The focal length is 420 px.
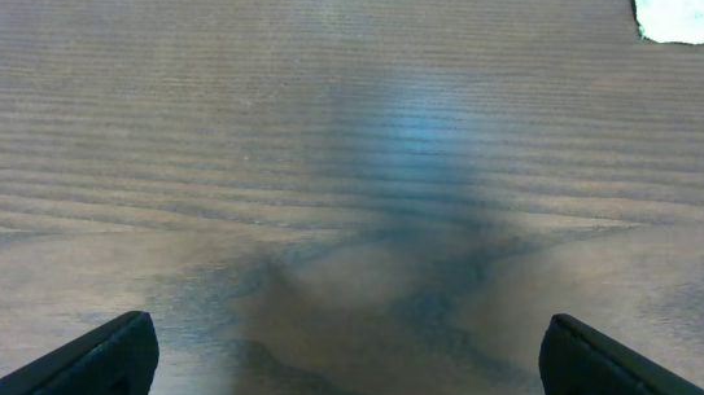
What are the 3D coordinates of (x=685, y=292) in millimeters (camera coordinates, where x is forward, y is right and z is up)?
(175, 137, -39)

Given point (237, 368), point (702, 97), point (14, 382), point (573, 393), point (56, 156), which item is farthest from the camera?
point (702, 97)

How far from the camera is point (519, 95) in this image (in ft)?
0.696

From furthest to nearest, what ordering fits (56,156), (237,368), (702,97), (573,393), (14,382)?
(702,97), (56,156), (237,368), (573,393), (14,382)

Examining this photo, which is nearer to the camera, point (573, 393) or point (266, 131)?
point (573, 393)

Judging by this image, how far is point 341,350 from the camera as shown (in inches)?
6.36

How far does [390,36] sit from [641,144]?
5.31 inches

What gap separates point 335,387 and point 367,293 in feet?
0.121

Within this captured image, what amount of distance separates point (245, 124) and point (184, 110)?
0.103 feet

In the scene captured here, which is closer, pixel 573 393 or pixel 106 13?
pixel 573 393

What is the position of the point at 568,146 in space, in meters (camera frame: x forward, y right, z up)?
(0.201, 0.103, 0.024)

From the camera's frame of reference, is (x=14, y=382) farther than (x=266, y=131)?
No

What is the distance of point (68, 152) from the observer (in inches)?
7.52

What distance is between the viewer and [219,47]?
0.218 meters

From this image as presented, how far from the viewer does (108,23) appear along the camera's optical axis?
8.75 inches

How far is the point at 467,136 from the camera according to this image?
0.660 feet

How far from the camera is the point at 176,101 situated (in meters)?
0.204

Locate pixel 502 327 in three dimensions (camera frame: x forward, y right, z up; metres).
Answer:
(0.167, 0.059, -0.051)

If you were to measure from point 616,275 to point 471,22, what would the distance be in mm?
147

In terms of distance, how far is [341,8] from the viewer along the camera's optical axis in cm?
23.2

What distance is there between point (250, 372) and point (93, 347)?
0.091m

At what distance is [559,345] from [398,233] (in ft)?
0.315

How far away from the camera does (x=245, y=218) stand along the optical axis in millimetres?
181
